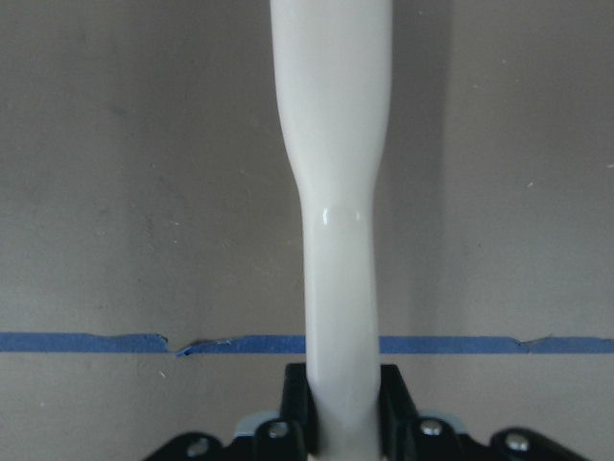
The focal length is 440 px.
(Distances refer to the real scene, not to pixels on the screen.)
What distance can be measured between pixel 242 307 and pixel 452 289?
0.373 feet

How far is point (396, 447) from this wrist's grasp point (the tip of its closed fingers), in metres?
0.040

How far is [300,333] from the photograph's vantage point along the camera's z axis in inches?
9.23

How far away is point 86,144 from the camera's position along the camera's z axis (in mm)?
211

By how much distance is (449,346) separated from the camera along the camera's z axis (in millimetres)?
246

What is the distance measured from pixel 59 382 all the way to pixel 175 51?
174mm

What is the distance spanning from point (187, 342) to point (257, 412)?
5.3cm

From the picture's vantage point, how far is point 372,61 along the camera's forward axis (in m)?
0.135

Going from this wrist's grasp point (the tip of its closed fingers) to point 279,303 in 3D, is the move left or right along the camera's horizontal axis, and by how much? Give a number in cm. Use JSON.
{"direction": "left", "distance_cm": 2.8}

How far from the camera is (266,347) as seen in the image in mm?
233

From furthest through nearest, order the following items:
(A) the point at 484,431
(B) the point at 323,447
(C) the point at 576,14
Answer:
(A) the point at 484,431 > (C) the point at 576,14 > (B) the point at 323,447

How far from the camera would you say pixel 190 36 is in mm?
210

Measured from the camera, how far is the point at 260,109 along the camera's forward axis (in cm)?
21.8

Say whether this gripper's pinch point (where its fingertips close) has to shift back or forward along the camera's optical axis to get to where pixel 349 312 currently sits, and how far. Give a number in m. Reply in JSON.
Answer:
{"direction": "back", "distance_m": 0.026}

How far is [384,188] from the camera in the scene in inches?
9.06

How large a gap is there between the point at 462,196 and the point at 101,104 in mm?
187

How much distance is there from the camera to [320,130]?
13.4 cm

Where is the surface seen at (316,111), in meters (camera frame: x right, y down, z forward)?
(0.001, -0.035, 0.134)

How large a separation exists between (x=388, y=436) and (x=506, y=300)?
0.145m

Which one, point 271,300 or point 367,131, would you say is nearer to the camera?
point 367,131

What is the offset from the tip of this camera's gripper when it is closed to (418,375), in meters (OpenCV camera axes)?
(0.048, 0.022, 0.086)

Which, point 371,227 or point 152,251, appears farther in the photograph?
point 152,251

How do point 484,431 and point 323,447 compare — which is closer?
point 323,447

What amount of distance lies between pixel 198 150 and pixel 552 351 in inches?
8.87

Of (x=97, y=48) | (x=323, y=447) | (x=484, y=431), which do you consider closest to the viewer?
(x=323, y=447)

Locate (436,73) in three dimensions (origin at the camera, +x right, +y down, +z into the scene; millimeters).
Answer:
(63, -78, 225)

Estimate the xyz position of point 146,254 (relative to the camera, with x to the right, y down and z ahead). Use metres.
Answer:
(-0.083, 0.013, 0.221)
